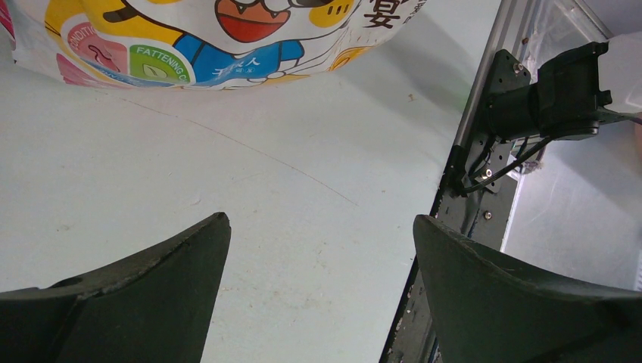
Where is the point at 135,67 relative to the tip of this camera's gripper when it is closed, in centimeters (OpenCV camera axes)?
(-9.3, -7.6, 1.6)

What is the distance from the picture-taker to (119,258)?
0.854 feet

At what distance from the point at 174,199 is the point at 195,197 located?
0.017 meters

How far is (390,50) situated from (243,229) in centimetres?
26.8

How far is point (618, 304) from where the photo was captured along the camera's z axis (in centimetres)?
4.6

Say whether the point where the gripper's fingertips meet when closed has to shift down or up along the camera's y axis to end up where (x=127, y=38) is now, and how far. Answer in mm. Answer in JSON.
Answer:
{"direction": "up", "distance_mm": 82}

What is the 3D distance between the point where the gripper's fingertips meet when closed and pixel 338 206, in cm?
19.6

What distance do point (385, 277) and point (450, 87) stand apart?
0.258m

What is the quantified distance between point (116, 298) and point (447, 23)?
1.571 feet

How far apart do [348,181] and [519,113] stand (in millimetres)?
224

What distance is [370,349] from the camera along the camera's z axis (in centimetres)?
34.9

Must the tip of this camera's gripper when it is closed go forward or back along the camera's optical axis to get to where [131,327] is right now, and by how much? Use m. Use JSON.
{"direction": "back", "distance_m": 0.075}

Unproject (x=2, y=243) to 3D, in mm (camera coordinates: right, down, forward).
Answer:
(-230, 44, 232)

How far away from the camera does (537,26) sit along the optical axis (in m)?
0.504

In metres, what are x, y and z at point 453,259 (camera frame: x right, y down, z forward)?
(0.041, 0.024, 0.103)

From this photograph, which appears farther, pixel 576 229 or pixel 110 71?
pixel 576 229

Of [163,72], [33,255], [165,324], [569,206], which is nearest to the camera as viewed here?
[165,324]

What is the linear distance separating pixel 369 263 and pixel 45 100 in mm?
323

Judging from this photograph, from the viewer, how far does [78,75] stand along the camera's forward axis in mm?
213

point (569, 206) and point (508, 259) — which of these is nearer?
point (508, 259)

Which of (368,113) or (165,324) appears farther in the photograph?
(368,113)

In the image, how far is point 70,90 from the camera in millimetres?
254

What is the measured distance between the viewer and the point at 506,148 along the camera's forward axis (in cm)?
43.9

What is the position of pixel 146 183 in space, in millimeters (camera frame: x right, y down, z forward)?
(-148, 1, 272)

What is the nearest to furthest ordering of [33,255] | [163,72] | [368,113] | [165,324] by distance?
[165,324] → [163,72] → [33,255] → [368,113]

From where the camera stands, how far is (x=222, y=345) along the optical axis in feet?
0.944

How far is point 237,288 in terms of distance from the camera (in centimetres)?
29.6
